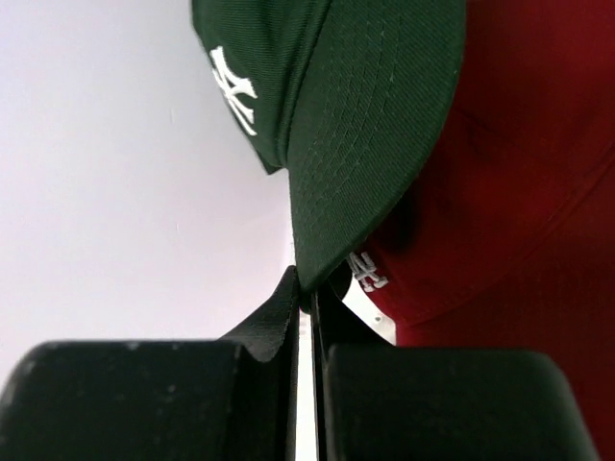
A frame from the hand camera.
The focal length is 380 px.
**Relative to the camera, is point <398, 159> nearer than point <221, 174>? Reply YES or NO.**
YES

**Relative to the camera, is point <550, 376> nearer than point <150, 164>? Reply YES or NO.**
YES

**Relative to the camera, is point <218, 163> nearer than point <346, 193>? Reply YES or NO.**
NO

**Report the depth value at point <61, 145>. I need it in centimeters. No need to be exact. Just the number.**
23

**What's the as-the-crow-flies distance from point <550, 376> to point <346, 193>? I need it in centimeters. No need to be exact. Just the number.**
7

